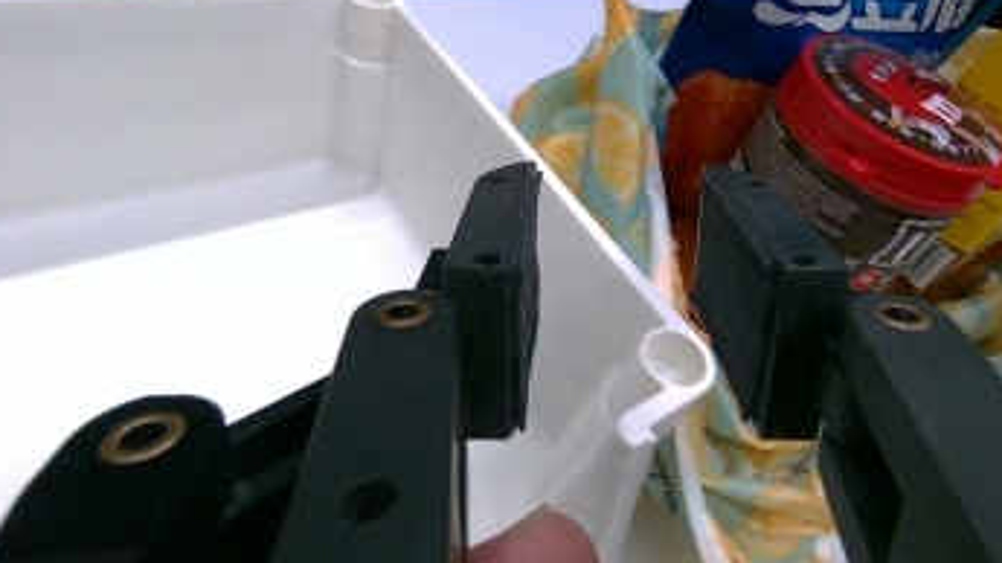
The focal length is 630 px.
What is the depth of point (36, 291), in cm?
19.7
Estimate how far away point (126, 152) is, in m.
0.217
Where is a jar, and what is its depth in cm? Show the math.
Position in the image: (878, 137)
Edges: (791, 66), (943, 226)
Apparent size = √((943 - 791)² + (226 - 66)²) = 221 px
True size ≈ 6.0 cm
Distance from the camera = focal length · true size / apparent size = 630 · 6.0 / 221 = 17.1 cm
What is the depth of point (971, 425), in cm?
5.5
